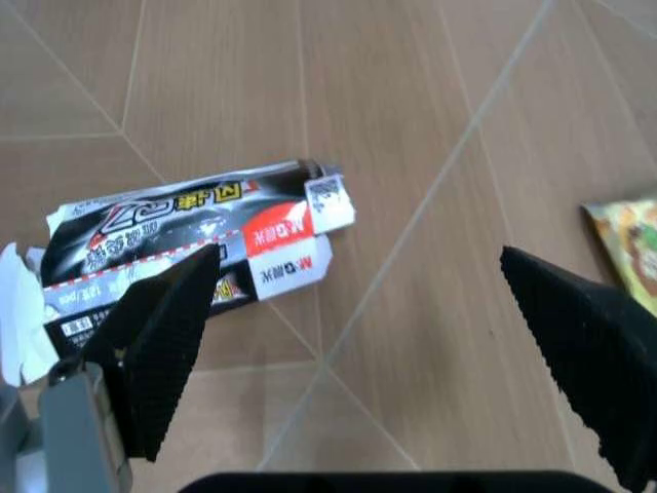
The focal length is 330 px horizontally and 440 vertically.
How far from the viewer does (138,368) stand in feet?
0.238

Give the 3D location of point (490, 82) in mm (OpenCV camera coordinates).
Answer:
(149, -112, 298)

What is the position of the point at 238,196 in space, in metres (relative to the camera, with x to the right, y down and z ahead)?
(-0.051, -0.022, 0.193)

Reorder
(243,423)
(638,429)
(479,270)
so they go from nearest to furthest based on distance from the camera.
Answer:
1. (638,429)
2. (243,423)
3. (479,270)

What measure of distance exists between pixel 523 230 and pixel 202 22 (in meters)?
0.309

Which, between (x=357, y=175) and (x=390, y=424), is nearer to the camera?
(x=390, y=424)

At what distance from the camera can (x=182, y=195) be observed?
0.644 feet

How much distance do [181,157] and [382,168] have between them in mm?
159

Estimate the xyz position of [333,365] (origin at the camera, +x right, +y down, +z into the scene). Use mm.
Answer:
(5, 57, 214)

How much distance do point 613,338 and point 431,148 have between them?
210 mm

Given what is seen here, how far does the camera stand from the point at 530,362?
0.721ft

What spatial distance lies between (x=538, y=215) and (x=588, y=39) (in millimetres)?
176

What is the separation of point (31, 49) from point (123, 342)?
13.14 inches

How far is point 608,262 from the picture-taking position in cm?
24.5

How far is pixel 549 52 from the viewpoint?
314mm

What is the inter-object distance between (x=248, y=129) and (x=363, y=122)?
3.75 inches

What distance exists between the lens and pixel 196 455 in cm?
19.3

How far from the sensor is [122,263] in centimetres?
18.3

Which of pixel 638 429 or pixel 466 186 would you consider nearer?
pixel 638 429

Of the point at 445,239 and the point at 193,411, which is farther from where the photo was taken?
the point at 445,239

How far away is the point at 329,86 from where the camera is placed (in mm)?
288

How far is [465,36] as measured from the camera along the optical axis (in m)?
0.317

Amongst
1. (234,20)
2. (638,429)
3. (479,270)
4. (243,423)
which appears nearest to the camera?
(638,429)
